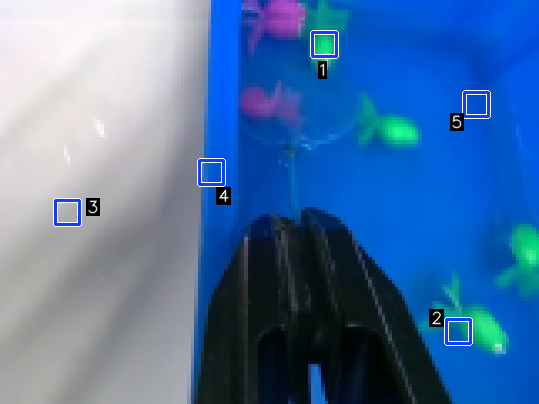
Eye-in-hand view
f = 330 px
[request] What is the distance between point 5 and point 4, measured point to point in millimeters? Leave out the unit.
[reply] 187
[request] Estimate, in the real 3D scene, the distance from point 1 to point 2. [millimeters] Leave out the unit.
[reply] 162
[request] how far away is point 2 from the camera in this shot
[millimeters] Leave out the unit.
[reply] 153
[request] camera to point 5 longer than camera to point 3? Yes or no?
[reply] Yes.
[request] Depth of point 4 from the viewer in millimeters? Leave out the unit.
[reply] 90
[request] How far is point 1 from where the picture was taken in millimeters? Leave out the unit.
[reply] 184
